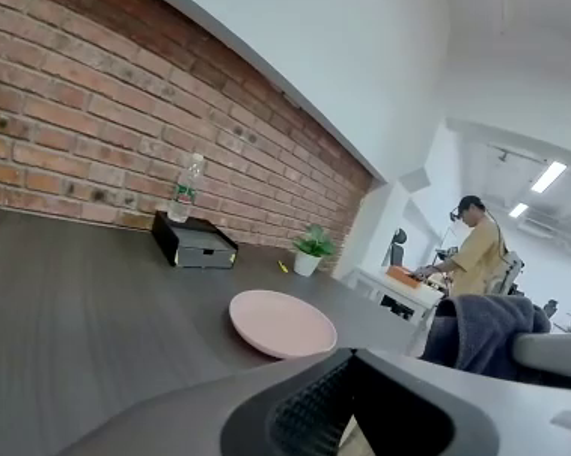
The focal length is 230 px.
Prompt: What depth does the camera see the spot at pixel (186, 155) at, in cm? Just the number.
Response: 78.4

Prompt: Give the 3D distance separating the spot at pixel (531, 349) and the spot at pixel (148, 231). Measure in cm. Just the number.
Response: 94.9

Prompt: Now find how far the spot at pixel (186, 155) is from the spot at pixel (175, 247). Measure in cm. Just the number.
Response: 34.0

Prompt: For this photo, is the spot at pixel (175, 247) or the spot at pixel (148, 231) closer to the camera?
Response: spot at pixel (175, 247)

Prompt: Is the distance from the camera to the spot at pixel (372, 337) smaller than the distance from the camera to the spot at pixel (479, 115)?
Response: yes

